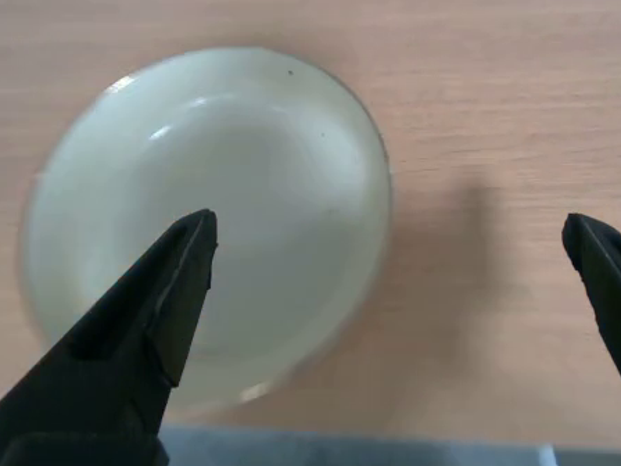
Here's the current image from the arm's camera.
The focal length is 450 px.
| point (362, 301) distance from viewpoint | 17.5 cm |
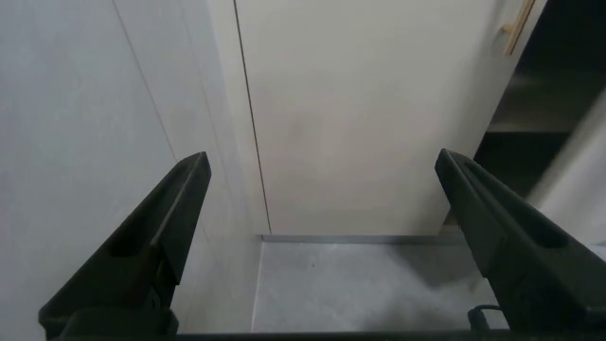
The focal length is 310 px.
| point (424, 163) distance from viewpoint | 58.2 cm |
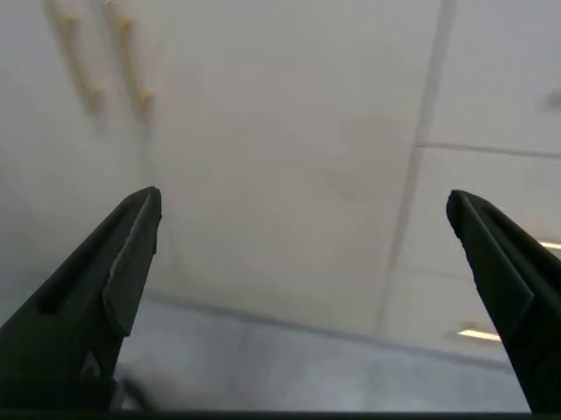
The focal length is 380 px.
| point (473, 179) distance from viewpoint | 43.8 cm |
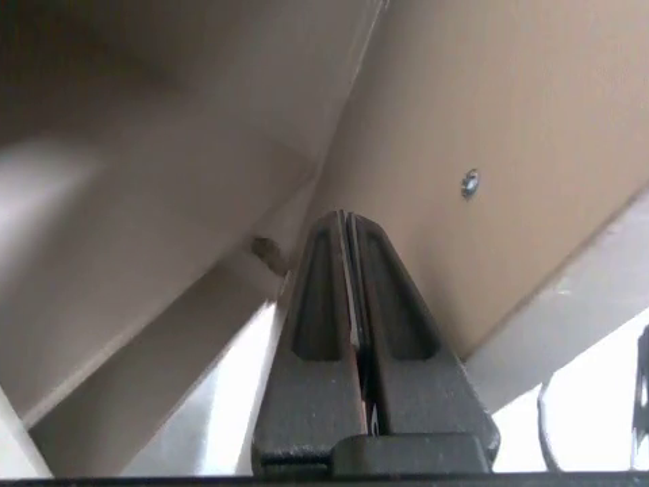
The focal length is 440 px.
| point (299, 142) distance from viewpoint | 50.8 cm |
